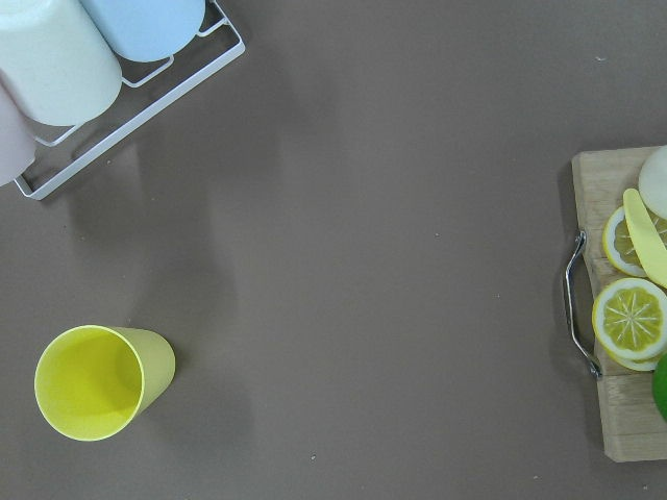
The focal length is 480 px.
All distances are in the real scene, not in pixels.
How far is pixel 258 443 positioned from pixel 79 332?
0.533 ft

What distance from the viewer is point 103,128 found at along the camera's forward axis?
42.2 centimetres

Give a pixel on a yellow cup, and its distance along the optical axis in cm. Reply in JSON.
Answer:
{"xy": [93, 379], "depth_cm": 37.5}

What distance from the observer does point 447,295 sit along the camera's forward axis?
393 millimetres

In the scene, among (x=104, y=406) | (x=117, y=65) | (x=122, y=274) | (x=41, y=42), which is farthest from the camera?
(x=122, y=274)

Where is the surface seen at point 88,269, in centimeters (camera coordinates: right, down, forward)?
(-20.9, 1.4, 41.3)

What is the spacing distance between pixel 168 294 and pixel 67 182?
0.439ft

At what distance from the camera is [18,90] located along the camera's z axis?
30.3 centimetres

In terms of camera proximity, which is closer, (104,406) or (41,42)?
(41,42)

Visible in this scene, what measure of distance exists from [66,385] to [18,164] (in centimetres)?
16.1

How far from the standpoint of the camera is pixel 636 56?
40.0 centimetres

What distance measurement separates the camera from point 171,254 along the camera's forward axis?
16.12 inches

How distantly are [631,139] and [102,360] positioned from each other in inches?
18.28

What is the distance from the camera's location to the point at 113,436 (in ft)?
1.313

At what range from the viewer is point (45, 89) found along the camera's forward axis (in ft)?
0.996

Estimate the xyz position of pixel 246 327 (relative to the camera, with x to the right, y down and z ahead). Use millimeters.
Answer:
(-72, 62, 401)

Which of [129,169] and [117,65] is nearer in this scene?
[117,65]

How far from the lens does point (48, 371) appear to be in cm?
33.3
